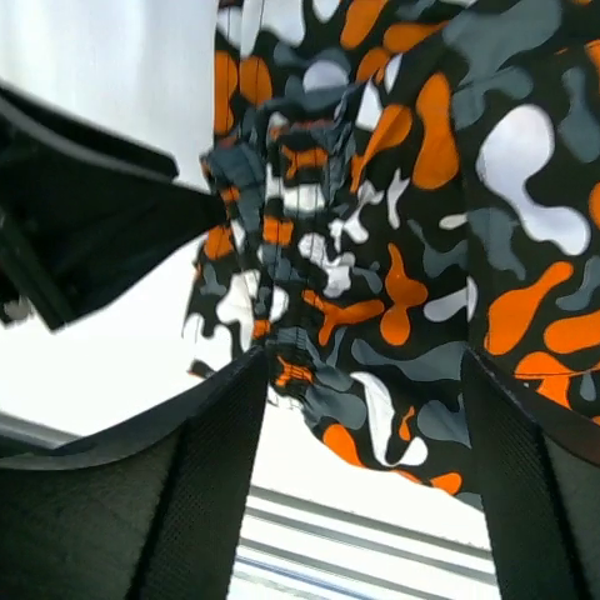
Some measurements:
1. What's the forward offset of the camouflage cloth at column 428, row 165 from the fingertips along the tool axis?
~11.0 cm
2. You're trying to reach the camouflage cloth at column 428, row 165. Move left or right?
right
